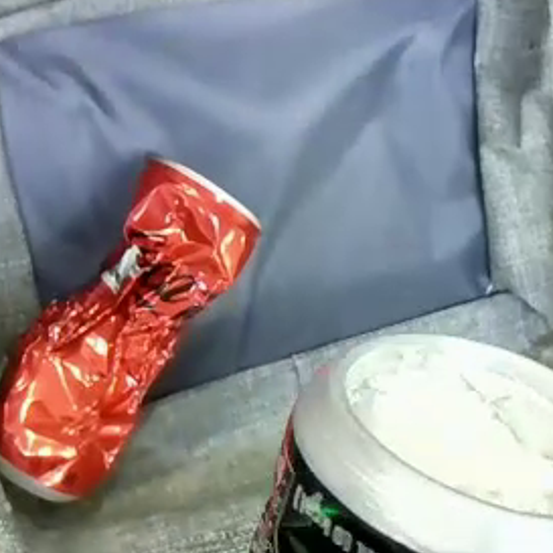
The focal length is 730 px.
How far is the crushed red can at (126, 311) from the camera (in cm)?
25.4
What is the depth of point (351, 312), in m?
0.33
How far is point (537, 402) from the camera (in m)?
0.11
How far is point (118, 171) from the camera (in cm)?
26.6
